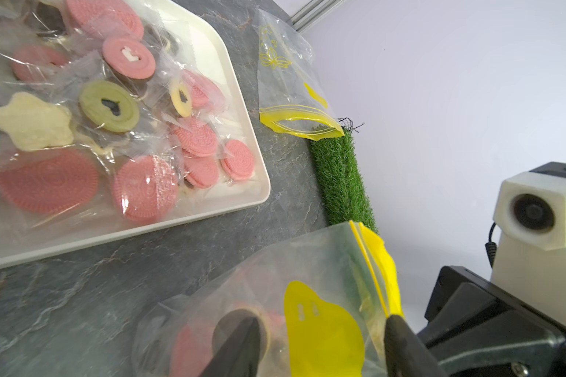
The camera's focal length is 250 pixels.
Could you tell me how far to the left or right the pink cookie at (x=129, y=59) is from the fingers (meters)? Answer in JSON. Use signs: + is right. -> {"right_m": -0.134}
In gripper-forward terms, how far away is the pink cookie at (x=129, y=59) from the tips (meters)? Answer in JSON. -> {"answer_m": 0.136}
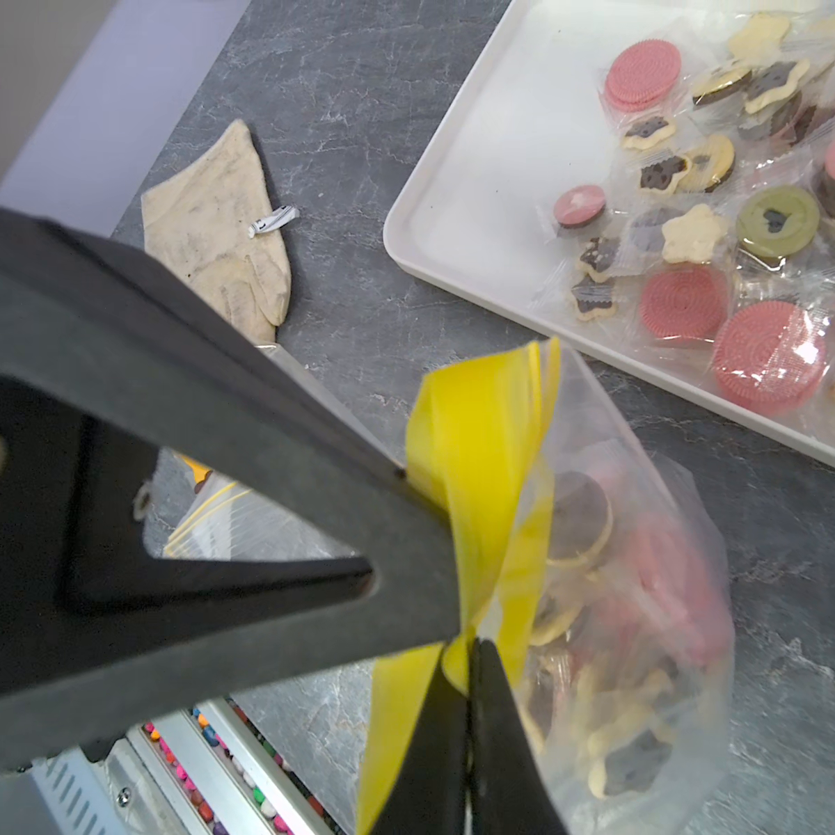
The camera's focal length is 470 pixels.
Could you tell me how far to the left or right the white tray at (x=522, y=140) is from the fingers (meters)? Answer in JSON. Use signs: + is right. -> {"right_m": 0.038}
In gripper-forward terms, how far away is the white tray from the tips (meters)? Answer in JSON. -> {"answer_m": 0.304}
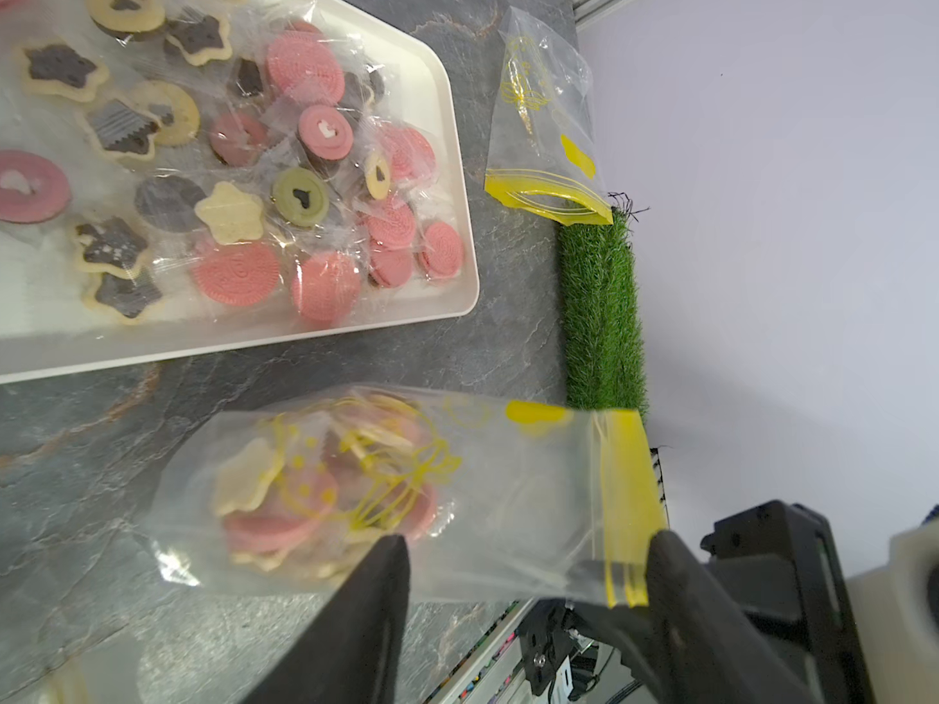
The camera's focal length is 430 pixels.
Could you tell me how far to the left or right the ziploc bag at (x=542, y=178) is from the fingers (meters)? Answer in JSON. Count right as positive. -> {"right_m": 0.025}
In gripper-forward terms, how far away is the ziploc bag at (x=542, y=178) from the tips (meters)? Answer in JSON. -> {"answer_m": 0.406}
